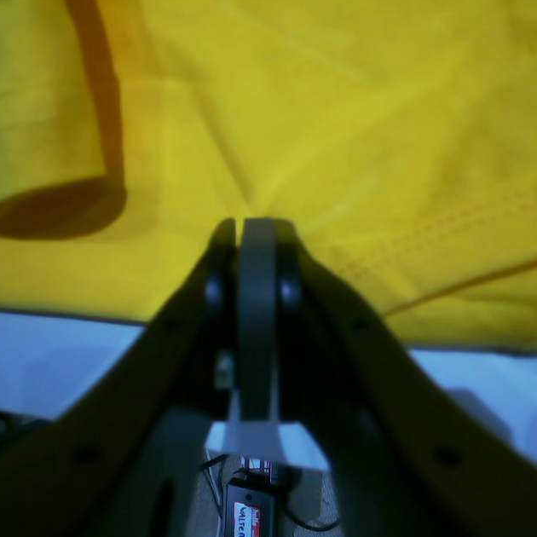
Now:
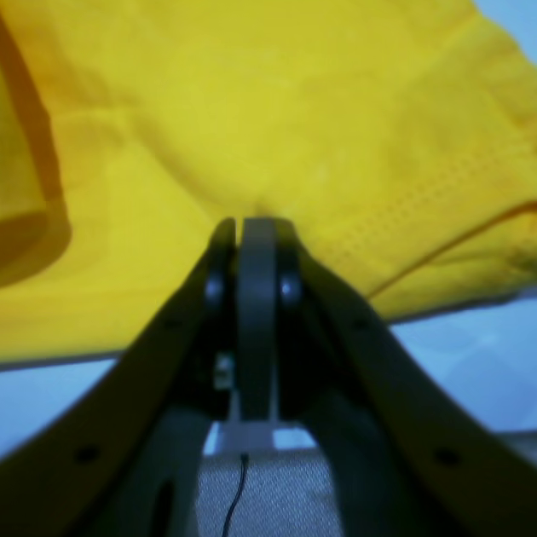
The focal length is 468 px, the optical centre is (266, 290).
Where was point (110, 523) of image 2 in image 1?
on the gripper
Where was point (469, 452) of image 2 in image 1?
on the gripper
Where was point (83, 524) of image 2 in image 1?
on the gripper
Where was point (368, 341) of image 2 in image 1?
on the gripper
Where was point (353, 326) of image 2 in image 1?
on the gripper
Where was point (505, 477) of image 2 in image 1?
on the gripper
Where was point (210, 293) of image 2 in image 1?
on the gripper
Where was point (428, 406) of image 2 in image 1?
on the gripper
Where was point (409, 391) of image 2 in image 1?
on the gripper
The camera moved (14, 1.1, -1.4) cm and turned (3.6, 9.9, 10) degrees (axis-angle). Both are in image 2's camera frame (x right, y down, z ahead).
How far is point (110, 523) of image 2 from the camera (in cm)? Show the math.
In image 1: it moves with the camera, so can't triangulate
Depth ~ 5.3 cm
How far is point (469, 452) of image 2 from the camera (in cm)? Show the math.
In image 1: it moves with the camera, so can't triangulate
Depth ~ 5.8 cm
